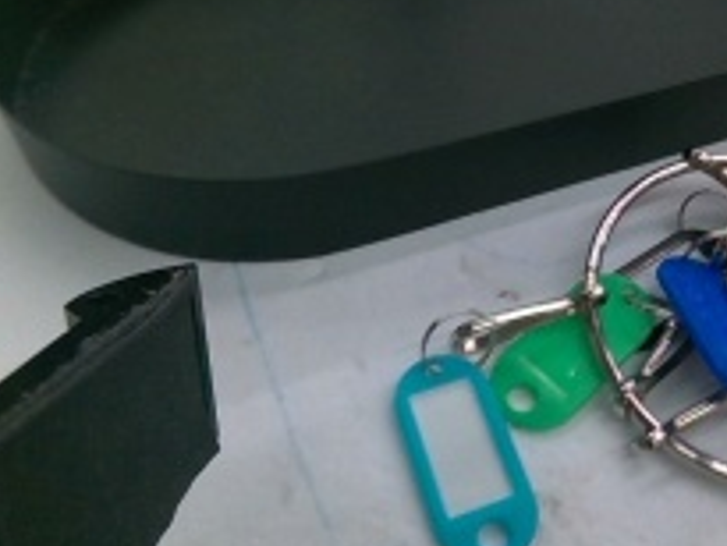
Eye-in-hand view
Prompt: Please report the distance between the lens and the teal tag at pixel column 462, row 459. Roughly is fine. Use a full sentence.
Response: The estimated depth of the teal tag at pixel column 462, row 459 from the camera is 17 cm.

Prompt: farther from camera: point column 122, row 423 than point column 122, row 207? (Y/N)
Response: N

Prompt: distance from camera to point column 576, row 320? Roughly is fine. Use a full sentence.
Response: Seen from the camera, point column 576, row 320 lies at a depth of 18 cm.

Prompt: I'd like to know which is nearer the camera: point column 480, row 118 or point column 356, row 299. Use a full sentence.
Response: Out of point column 480, row 118 and point column 356, row 299, closest to the camera is point column 356, row 299.

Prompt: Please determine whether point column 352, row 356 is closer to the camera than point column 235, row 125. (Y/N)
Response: Y

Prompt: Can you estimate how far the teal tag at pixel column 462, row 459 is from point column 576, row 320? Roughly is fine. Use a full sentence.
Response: Taking depth into account, point column 576, row 320 and the teal tag at pixel column 462, row 459 are 4 cm apart.

